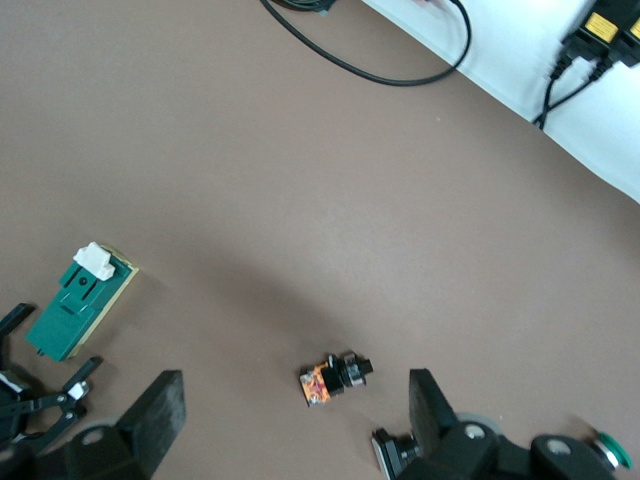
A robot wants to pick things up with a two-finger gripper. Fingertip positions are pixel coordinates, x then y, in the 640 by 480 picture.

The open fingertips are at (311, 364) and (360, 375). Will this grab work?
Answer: No

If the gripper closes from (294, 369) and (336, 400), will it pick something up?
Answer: Yes

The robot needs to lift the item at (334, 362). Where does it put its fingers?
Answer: [[326, 344], [344, 396]]

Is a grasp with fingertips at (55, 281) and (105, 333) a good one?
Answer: Yes

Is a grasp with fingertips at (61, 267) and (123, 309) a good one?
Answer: Yes

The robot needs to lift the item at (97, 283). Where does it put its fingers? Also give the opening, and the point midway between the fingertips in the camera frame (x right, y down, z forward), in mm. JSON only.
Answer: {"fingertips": [[45, 289], [117, 318]], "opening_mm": 83, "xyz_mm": [-258, 67, 411]}

